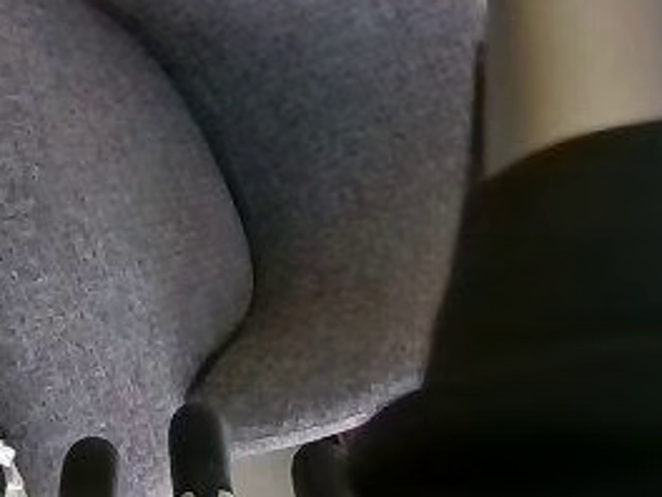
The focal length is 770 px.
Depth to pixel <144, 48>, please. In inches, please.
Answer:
That's 39.1 in.
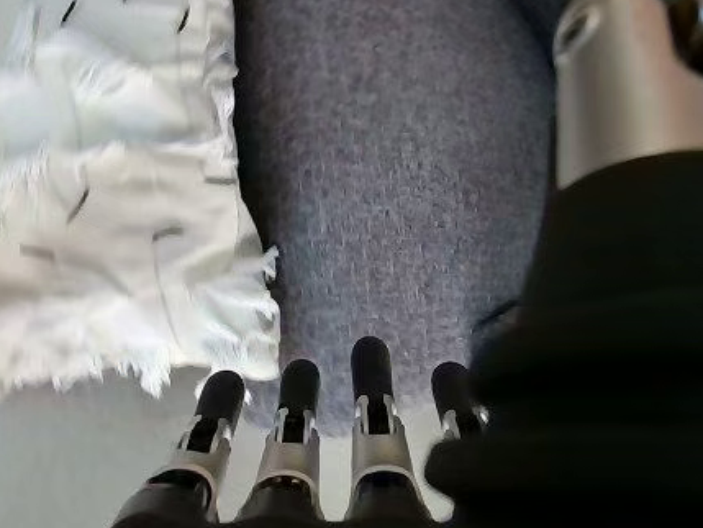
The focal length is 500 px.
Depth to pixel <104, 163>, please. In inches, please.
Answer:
That's 13.7 in.
